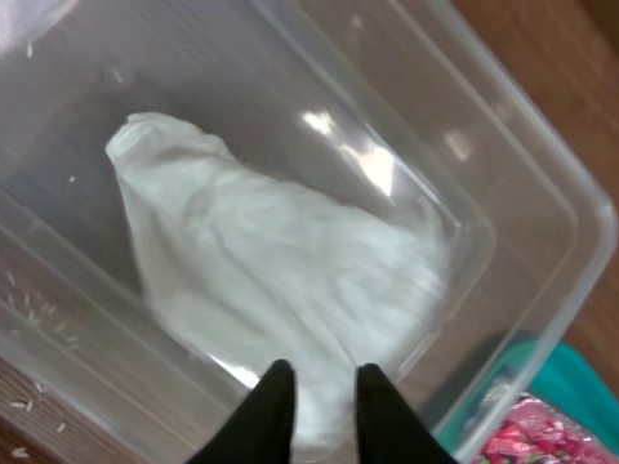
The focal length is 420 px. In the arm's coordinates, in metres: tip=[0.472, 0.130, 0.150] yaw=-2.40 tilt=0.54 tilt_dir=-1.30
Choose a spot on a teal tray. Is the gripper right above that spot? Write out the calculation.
Teal tray: at (568, 386)
Going straight down, the gripper lands at: (259, 298)
Gap right in the image ≈ 0.215 m
Gap up in the image ≈ -0.068 m
Image right, in the arm's axes = (cos(yaw), sin(yaw)) = (cos(-2.40), sin(-2.40)) = (-0.737, -0.675)
Image up, in the arm's axes = (-sin(yaw), cos(yaw)) = (0.675, -0.737)
Move = gap right * image right + gap up * image up = 0.215 * (-0.737, -0.675) + (-0.068) * (0.675, -0.737) = (-0.204, -0.095) m
New position = tip + move = (0.472, 0.130) + (-0.204, -0.095) = (0.268, 0.035) m
Length of the move = sqrt((-0.204)^2 + (-0.095)^2) = 0.225 m
Lined up (within 0.02 m)? 0.225 >= 0.02, so no
